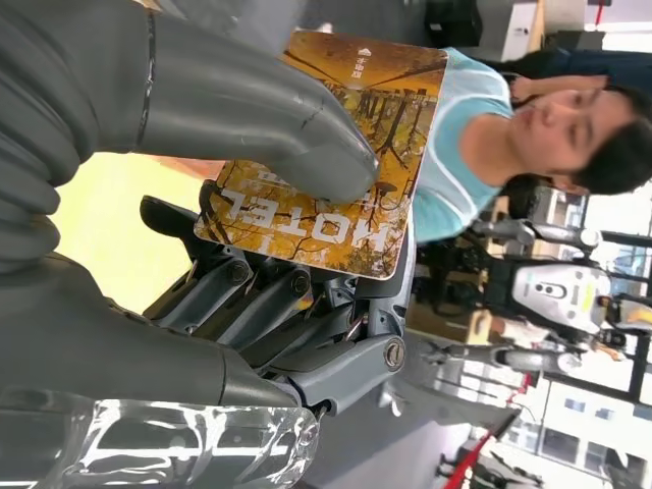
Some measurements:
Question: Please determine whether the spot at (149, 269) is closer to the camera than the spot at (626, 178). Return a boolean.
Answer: True

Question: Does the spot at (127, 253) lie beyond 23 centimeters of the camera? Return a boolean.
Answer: True

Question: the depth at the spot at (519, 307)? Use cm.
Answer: Around 195.4 centimeters.

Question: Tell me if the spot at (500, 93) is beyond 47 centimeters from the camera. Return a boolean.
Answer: True

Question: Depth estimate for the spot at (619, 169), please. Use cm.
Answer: Approximately 66.5 centimeters.

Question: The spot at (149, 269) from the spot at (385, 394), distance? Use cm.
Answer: roughly 342.3 centimeters

